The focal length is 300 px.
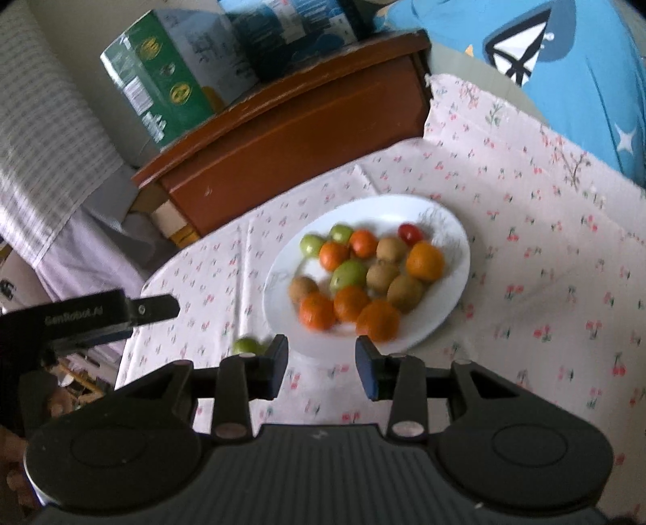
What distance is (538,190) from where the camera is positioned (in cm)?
23.0

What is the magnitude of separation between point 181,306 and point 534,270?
42.0 cm

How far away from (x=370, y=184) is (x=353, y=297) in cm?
20.7

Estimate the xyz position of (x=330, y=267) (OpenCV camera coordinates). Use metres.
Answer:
(0.010, -0.004, 0.278)

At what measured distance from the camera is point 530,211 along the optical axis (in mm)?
239

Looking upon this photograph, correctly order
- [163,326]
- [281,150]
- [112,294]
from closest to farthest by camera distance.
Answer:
[112,294] → [163,326] → [281,150]

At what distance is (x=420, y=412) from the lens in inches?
2.45

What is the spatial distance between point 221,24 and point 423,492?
698mm

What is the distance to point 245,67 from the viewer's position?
503 mm

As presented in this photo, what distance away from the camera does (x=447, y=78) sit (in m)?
0.304

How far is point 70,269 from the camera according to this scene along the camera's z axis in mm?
514

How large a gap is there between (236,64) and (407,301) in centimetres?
53.7

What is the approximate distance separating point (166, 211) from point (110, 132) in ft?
1.201

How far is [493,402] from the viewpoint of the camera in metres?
0.060

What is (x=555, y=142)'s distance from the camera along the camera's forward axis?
0.175 metres

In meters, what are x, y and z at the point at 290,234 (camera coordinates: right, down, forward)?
(-0.037, -0.048, 0.385)

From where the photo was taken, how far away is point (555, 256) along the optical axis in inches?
7.75

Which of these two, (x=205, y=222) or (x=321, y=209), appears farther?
(x=205, y=222)

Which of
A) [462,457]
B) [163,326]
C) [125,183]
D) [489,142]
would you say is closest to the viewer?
[462,457]

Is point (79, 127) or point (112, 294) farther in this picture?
point (79, 127)

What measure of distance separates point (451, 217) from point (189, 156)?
360 millimetres

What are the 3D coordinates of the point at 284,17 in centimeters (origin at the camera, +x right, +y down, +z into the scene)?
(-7.0, -50.1, 43.4)

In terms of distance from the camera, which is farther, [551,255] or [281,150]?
[281,150]
